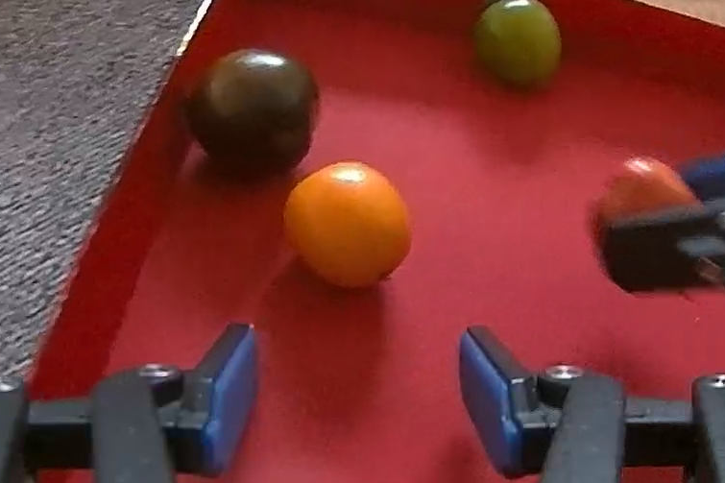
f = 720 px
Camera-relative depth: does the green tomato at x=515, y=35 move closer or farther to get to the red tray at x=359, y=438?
closer

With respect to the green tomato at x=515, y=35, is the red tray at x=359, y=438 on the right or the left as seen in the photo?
left

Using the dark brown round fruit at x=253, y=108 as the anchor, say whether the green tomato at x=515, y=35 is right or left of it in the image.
right

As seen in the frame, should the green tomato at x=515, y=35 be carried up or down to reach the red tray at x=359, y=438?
down

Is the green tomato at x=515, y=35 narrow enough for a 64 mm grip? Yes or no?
yes

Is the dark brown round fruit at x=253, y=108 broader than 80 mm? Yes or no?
no

